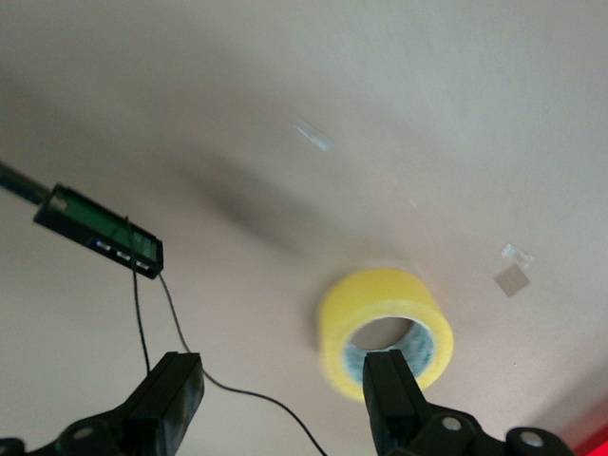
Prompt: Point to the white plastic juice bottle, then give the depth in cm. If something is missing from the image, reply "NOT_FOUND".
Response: NOT_FOUND

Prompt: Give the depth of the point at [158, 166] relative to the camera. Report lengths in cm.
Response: ~28.0 cm

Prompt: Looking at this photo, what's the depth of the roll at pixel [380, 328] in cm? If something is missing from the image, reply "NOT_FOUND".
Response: ~34.8 cm

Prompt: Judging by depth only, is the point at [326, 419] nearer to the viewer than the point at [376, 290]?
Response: no

